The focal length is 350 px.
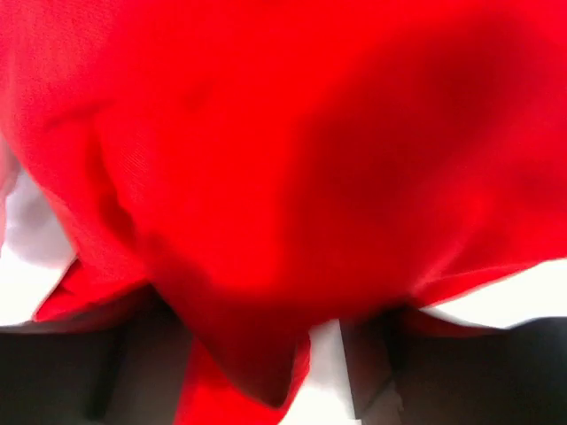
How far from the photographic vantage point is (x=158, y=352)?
0.09 metres

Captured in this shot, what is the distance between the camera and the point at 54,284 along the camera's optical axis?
0.20m

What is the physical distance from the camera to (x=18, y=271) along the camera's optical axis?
20.2 centimetres

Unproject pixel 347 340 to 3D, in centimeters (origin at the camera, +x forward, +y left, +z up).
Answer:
(10.7, -2.0, -3.8)

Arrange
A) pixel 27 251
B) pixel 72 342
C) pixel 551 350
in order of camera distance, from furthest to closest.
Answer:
pixel 27 251
pixel 72 342
pixel 551 350

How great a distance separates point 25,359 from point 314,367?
0.482 feet

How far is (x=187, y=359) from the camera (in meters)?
0.11

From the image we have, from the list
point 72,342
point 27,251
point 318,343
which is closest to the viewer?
point 72,342

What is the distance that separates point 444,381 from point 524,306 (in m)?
0.12

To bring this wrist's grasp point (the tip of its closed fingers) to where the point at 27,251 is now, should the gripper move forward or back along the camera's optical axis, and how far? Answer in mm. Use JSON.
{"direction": "forward", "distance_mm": 47}

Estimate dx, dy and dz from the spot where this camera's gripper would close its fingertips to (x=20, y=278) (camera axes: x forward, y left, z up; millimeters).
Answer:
(54, 150, -19)

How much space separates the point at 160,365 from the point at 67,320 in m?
0.03

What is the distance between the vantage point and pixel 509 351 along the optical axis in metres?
0.04

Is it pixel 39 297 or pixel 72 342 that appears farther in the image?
pixel 39 297

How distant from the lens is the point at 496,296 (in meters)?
0.14

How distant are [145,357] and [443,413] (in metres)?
0.06

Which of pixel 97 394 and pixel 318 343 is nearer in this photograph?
pixel 97 394

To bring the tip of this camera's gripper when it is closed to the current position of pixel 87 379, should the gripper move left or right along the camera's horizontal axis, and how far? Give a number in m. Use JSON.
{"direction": "left", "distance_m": 0.027}

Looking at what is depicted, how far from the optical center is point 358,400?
9.2cm

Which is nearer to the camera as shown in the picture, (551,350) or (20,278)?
(551,350)

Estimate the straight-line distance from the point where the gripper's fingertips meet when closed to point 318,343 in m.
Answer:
0.05

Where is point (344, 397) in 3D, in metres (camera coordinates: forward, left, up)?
(0.174, -0.031, -0.091)

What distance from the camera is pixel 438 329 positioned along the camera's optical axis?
6.5 centimetres

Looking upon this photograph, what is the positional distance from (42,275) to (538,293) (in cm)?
24.8

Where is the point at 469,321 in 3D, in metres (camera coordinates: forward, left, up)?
(0.148, -0.080, -0.045)

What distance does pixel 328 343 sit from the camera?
0.17m
